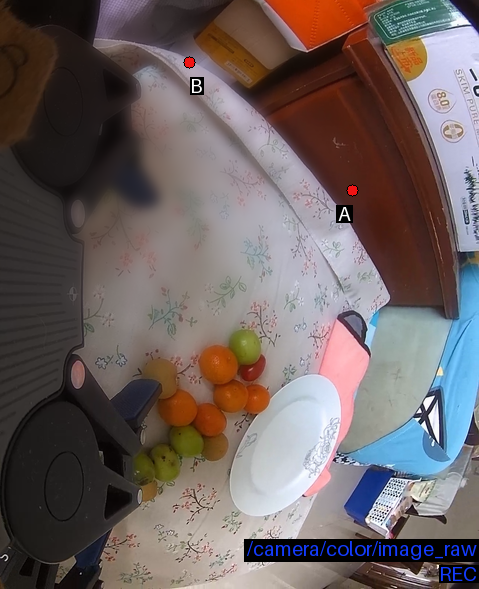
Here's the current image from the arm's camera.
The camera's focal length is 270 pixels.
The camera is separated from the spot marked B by 200 millimetres.
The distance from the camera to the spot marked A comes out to 307 millimetres.
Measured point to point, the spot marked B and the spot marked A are 246 millimetres apart.
